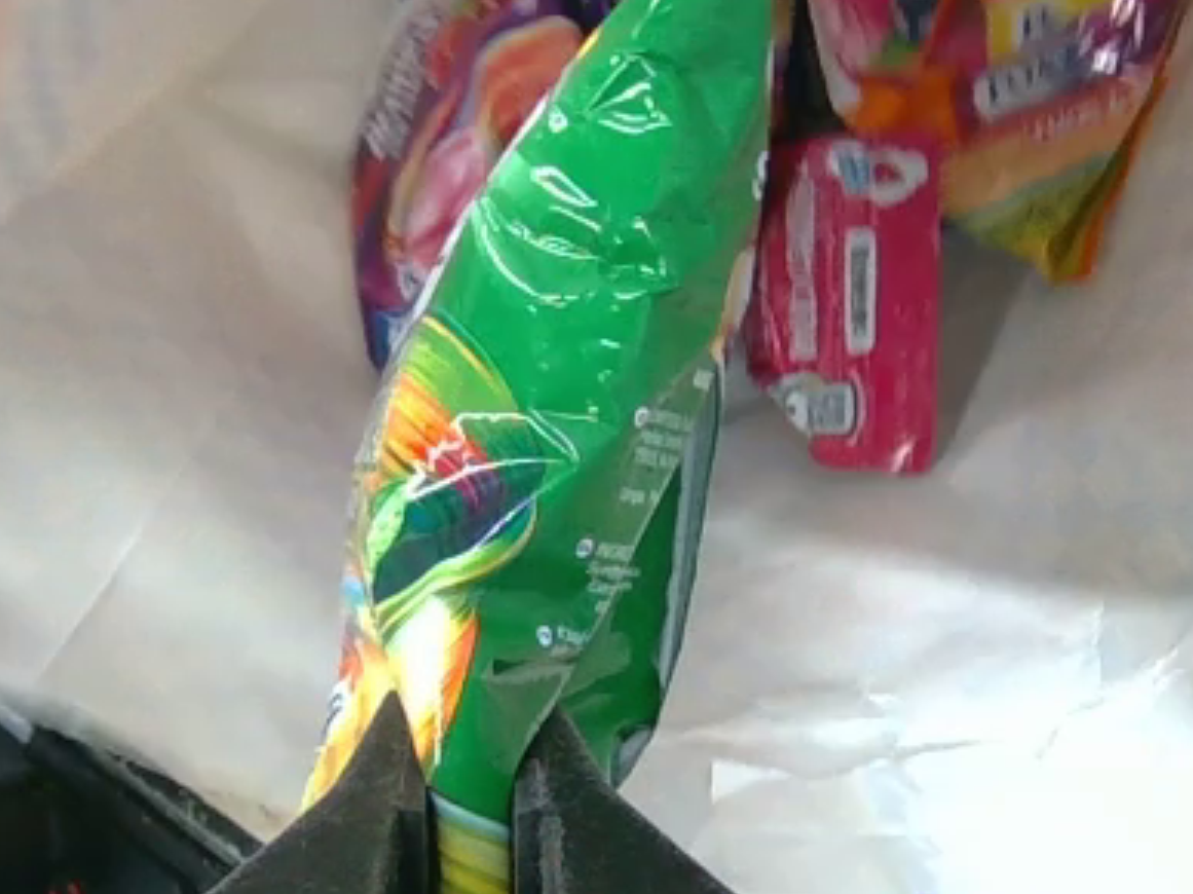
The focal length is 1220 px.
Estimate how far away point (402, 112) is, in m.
0.350
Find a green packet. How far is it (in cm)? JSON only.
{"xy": [541, 439], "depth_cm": 11.1}
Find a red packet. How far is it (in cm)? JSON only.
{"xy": [843, 322], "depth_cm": 31.5}
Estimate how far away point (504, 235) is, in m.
0.115
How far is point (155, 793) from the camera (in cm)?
52.0
